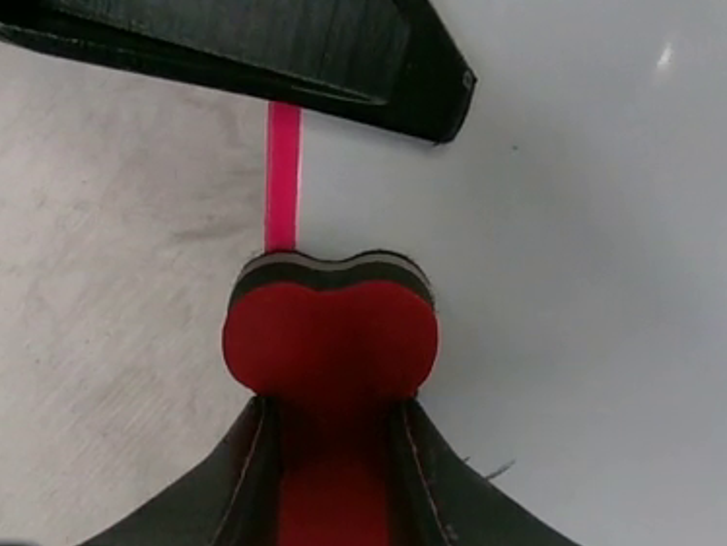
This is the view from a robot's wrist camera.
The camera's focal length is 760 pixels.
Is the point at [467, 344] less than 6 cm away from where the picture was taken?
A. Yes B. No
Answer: B
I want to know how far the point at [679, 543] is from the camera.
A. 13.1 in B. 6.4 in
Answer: B
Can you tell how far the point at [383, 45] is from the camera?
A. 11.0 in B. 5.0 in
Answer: B
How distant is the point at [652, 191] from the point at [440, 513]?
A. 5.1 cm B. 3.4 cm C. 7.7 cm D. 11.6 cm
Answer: C
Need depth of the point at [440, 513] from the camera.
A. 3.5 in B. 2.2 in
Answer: A
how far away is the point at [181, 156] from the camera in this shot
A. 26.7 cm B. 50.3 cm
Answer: A
